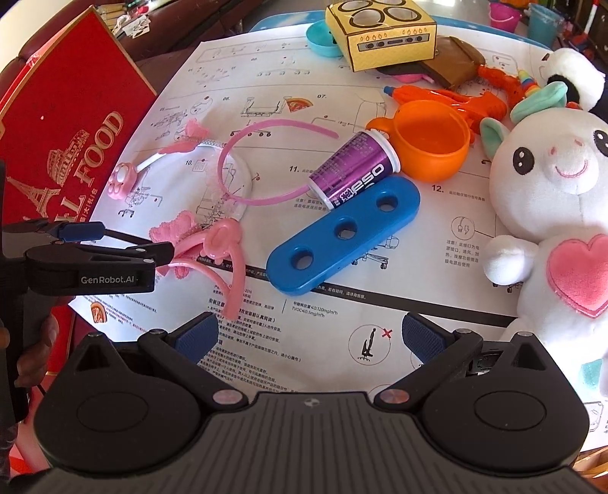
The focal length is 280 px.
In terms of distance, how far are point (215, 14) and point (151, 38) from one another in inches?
17.53

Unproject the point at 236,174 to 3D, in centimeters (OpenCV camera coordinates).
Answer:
(-7.7, -7.4, 27.8)

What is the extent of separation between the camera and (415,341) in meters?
0.11

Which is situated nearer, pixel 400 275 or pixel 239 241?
pixel 400 275

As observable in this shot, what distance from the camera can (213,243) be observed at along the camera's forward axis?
0.24 metres

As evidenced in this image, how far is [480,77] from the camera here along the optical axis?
0.27 metres

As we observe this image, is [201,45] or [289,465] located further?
[201,45]

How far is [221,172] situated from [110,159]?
226 mm

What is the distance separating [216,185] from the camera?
278 millimetres

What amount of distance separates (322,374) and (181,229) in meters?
0.18

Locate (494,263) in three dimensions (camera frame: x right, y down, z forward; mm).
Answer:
(111, 10, 147)

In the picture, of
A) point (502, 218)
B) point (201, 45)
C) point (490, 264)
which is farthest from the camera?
point (201, 45)

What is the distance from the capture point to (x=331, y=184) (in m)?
0.21

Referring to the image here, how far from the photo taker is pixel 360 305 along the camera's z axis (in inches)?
8.18

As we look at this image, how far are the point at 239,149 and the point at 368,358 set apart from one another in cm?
24.3

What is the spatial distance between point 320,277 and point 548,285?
6.26 inches

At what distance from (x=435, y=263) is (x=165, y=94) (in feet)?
1.56

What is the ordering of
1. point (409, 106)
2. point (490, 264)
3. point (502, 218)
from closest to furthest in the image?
point (490, 264), point (502, 218), point (409, 106)

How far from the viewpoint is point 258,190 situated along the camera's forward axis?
26.4 cm

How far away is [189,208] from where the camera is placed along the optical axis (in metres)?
0.28

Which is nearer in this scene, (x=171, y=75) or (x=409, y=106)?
(x=409, y=106)

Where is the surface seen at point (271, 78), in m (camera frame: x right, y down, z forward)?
(-0.055, -0.227, 0.333)

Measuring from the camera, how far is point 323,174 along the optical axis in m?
0.21
